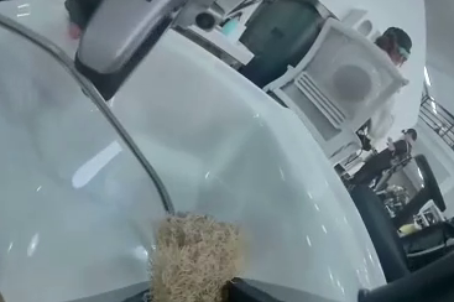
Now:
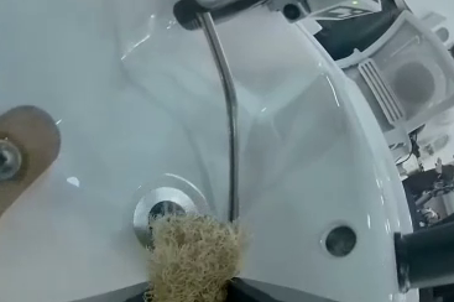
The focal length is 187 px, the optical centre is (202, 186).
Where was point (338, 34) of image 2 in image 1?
[270, 54]
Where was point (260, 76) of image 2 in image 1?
[198, 137]
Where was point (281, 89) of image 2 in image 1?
[221, 147]
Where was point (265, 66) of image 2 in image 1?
[201, 126]
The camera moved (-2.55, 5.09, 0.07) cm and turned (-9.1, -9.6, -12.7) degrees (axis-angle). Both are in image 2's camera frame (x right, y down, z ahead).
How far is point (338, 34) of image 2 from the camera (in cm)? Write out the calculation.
Match in image 1: (270, 54)
Lens distortion: too large to triangulate
Depth by eye ≈ 77.5 cm
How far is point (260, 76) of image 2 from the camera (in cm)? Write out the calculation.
Match in image 1: (198, 137)
Lens distortion: too large to triangulate
Depth by eye ≈ 22.5 cm
